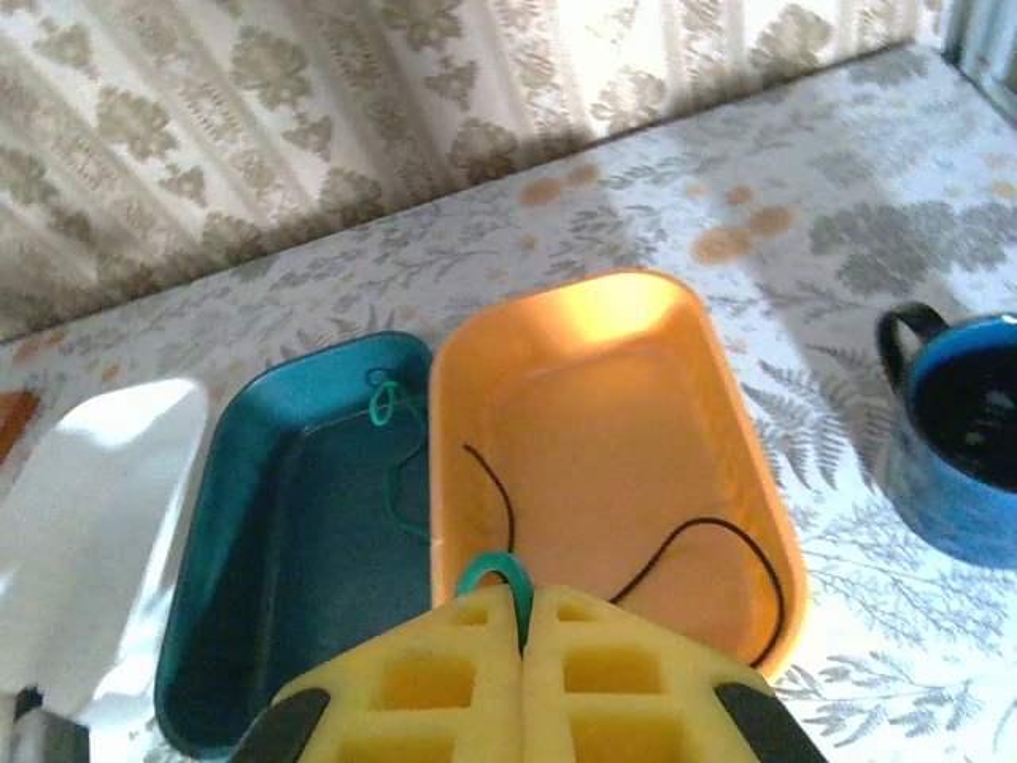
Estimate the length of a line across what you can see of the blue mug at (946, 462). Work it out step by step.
Physical span ≈ 10.6 cm
Edge pixels: (946, 323), (946, 553)
Span in the image = 553 − 323 = 230 px
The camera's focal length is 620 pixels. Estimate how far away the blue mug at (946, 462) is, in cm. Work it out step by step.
Depth = focal length × physical span ÷ span in the image = 620 × 10.6 ÷ 230 = 28.6 cm
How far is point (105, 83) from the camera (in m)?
0.519
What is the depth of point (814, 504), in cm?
32.7
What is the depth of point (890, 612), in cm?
28.8
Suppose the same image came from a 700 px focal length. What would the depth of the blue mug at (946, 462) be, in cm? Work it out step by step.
Depth = focal length × physical span ÷ span in the image = 700 × 10.6 ÷ 230 = 32.3 cm
